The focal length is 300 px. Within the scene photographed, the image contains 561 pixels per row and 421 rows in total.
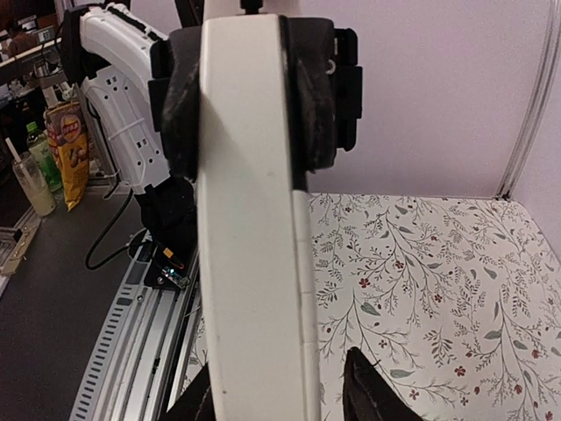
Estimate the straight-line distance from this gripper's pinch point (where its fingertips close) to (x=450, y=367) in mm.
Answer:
373

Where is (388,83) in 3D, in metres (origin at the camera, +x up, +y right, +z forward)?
(0.246, 0.211, 0.530)

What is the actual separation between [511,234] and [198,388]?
2.221 ft

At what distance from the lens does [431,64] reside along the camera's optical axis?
1.615 ft

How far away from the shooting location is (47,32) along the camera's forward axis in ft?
6.757

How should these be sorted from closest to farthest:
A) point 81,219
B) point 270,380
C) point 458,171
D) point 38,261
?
point 270,380 → point 38,261 → point 81,219 → point 458,171

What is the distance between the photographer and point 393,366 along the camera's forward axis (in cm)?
34.5

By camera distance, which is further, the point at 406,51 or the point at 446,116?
the point at 446,116

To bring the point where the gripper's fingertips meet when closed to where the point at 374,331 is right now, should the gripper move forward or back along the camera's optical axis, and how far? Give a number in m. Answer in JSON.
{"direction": "forward", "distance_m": 0.295}

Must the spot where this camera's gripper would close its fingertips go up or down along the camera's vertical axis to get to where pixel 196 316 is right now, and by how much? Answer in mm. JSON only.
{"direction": "down", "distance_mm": 110}

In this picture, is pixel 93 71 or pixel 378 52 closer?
pixel 93 71

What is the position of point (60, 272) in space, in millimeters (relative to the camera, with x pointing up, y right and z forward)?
(-128, -444, 478)

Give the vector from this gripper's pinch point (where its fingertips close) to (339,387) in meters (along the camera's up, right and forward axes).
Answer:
(-0.175, 0.073, 0.237)

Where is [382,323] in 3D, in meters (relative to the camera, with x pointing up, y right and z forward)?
(-0.167, 0.147, 0.398)

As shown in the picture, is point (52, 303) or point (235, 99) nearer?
point (235, 99)

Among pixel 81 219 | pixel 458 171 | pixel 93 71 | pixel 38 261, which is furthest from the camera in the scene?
pixel 458 171

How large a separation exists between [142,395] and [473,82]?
2.637 ft

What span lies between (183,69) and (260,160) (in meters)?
0.034

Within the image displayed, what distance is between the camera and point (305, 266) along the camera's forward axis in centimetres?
6.3

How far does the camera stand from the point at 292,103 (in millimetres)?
68

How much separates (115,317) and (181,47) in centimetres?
46.2

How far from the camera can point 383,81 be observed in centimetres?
52.8

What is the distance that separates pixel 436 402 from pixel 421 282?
20.0 centimetres

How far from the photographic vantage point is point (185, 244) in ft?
1.633

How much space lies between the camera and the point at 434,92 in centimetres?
52.9

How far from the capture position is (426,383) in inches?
12.53
